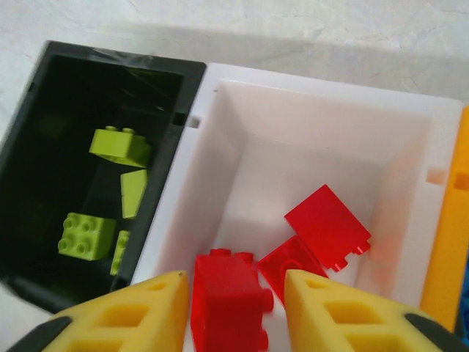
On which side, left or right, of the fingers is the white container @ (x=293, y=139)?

right

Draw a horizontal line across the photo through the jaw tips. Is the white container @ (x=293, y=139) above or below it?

above

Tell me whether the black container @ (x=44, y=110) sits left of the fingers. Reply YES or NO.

YES

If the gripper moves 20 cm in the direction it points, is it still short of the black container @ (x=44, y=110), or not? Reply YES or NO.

NO

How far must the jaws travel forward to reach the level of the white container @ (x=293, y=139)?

12.2 cm

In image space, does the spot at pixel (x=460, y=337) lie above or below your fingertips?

below

